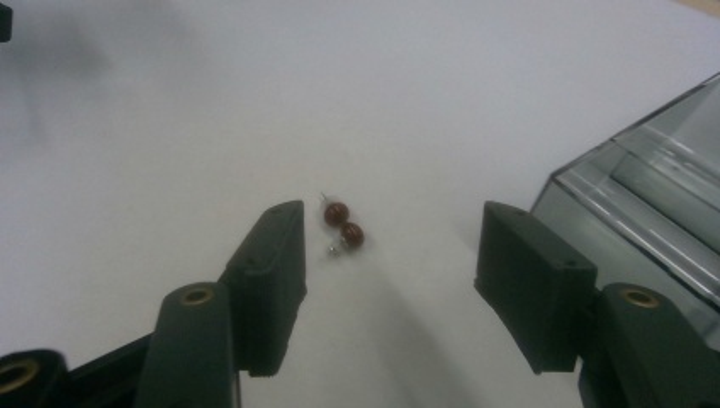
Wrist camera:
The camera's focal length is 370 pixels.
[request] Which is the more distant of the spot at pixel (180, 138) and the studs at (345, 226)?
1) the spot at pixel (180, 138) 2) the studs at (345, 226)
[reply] 1) the spot at pixel (180, 138)
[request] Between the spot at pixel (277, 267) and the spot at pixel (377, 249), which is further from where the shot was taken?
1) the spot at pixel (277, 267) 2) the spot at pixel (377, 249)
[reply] 2) the spot at pixel (377, 249)
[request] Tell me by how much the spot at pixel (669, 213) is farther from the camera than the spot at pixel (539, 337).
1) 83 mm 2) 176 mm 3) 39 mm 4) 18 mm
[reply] 1) 83 mm
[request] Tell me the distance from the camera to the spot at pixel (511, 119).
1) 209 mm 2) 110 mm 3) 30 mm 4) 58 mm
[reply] 1) 209 mm
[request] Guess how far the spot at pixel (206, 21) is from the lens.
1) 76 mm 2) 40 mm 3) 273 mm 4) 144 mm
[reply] 3) 273 mm
